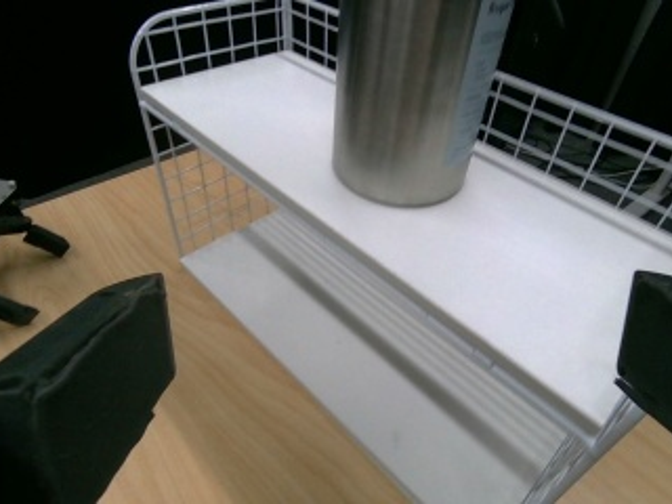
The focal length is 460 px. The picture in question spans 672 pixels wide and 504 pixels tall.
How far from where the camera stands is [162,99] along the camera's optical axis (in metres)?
0.361

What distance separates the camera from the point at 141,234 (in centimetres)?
54.9

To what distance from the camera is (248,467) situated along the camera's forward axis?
35.5 centimetres

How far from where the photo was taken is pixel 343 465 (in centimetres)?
35.8

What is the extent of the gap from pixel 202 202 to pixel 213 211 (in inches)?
1.04

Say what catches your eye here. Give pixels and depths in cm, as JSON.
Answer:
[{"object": "tumbler", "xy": [416, 89], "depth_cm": 22.2}, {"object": "rack", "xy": [580, 284], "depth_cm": 23.2}]

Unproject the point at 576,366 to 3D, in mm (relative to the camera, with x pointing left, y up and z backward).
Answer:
(-105, -50, -195)

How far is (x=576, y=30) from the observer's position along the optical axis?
74.09 inches

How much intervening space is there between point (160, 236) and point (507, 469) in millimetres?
437

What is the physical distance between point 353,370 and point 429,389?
6.8 centimetres

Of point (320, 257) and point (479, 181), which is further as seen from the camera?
point (320, 257)

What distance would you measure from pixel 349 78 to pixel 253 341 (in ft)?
0.919

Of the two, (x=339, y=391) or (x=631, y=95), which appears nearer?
(x=339, y=391)

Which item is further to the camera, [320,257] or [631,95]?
[631,95]

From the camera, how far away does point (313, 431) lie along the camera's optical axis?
378 millimetres

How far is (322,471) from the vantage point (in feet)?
1.161

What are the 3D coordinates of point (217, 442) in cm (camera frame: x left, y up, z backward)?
(9.5, -15.2, -36.9)

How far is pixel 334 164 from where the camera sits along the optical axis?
0.943 ft
